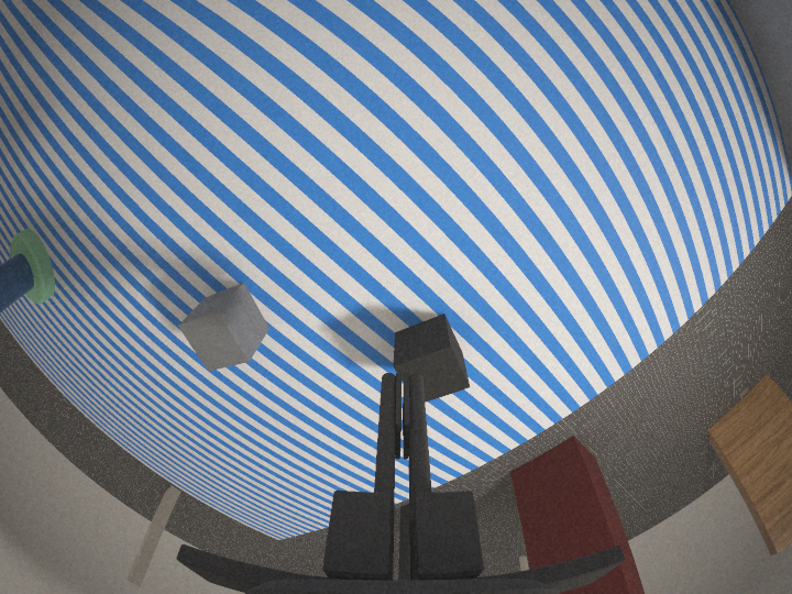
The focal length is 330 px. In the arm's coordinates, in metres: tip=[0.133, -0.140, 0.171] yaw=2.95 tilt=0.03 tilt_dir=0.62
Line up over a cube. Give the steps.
Cube: pixel (431, 356)
Going straight down, the gripper lands at: (404, 296)
Offset right in the picture ≈ 0.018 m
Offset up in the picture ≈ -0.022 m
Picture right, in the arm's axes = (cos(yaw), sin(yaw)) = (cos(2.95), sin(2.95)) = (-0.982, 0.190)
Picture up, in the arm's axes = (-sin(yaw), cos(yaw)) = (-0.190, -0.982)
Move = offset right * picture right + offset up * picture up = 0.018 * (-0.982, 0.190) + (-0.022) * (-0.190, -0.982) = (-0.013, 0.025) m
Goal = tip + move = (0.133, -0.140) + (-0.013, 0.025) = (0.120, -0.115) m
Distance to move = sqrt((-0.013)^2 + 0.025^2) = 0.028 m
Lined up before the move (within 0.02 m)? 0.028 >= 0.02, so no
